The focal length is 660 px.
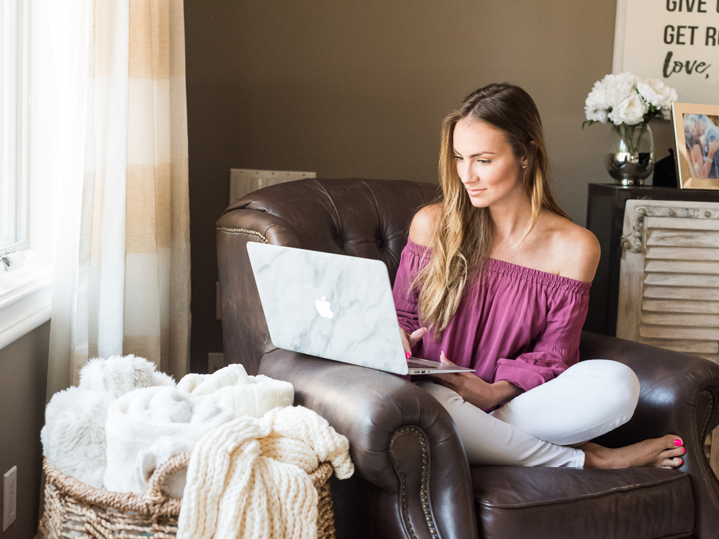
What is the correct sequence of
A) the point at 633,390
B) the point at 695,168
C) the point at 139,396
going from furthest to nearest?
the point at 695,168 > the point at 633,390 > the point at 139,396

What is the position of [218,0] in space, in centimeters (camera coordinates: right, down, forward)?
(-47, -90, 219)

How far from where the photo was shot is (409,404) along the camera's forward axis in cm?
107

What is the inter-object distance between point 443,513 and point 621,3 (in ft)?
6.31

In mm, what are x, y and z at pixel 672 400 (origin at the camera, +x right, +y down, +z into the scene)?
(650, 271, 1359)

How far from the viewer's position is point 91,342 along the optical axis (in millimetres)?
1494

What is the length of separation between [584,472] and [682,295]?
92cm

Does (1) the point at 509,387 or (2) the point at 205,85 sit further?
(2) the point at 205,85

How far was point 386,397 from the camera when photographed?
107 centimetres

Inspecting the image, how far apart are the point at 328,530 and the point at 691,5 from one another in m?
2.12

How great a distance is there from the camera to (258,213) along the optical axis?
1595 mm

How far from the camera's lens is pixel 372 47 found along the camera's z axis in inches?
88.9

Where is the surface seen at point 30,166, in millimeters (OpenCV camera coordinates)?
(-801, -251, 1598)

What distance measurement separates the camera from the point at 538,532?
1101 mm

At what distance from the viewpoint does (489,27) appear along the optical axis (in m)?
2.28

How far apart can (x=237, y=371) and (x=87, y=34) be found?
0.80 m

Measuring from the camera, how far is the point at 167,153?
1.69m

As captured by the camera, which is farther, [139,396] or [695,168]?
[695,168]

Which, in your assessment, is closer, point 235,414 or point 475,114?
point 235,414

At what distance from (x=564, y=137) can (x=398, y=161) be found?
60 centimetres

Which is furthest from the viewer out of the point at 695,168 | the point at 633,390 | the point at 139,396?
the point at 695,168

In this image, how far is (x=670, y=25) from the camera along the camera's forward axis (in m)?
2.24

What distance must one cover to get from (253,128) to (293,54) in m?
0.28
